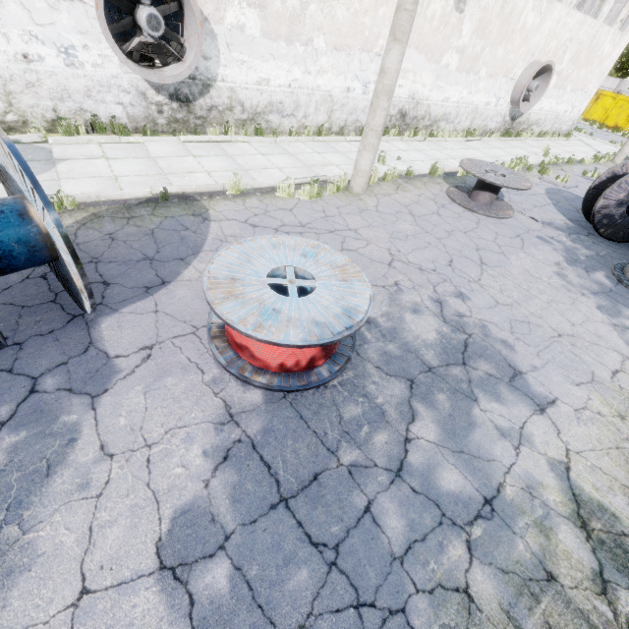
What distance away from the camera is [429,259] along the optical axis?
6613 millimetres

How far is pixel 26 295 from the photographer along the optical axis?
4.12 metres

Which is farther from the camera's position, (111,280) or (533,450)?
(111,280)

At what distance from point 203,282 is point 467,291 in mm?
4834

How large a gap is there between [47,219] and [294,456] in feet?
10.8

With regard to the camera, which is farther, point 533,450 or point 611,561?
point 533,450

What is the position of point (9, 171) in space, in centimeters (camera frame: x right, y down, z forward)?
(-310, -145, 319)

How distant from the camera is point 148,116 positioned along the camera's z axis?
864cm

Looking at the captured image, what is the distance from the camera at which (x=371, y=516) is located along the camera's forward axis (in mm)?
2980

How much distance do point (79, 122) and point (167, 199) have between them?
13.5 ft

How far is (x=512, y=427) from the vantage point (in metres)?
3.98

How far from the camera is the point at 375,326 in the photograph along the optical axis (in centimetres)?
486

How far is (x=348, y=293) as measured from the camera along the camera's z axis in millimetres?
3904

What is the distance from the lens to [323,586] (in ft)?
8.39

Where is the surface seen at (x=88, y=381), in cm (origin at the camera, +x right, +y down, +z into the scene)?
(-247, 74, 344)

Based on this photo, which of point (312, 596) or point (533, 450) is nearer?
point (312, 596)

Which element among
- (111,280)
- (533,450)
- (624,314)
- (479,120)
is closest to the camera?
(533,450)

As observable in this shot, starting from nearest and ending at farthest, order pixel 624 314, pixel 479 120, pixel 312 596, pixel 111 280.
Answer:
pixel 312 596 < pixel 111 280 < pixel 624 314 < pixel 479 120

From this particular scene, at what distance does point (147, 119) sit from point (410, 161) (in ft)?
28.0

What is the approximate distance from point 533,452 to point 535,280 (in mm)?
4382

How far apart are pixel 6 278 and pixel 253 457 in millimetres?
4193

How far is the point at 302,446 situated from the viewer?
334 centimetres

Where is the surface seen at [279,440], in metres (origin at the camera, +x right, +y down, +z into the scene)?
(-0.37, 1.34, 3.34)
